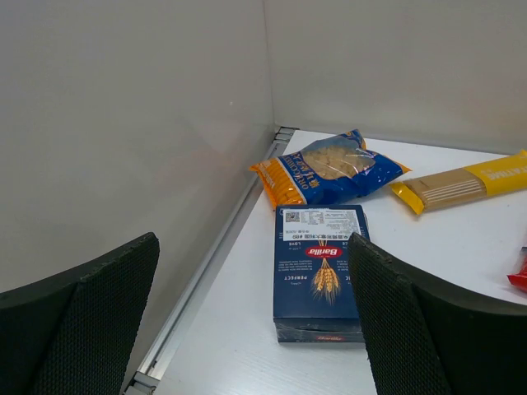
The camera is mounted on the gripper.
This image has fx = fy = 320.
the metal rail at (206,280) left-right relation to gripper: left
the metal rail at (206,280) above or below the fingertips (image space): below
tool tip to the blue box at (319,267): 30.4cm
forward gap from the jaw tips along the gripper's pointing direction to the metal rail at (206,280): 15.9cm
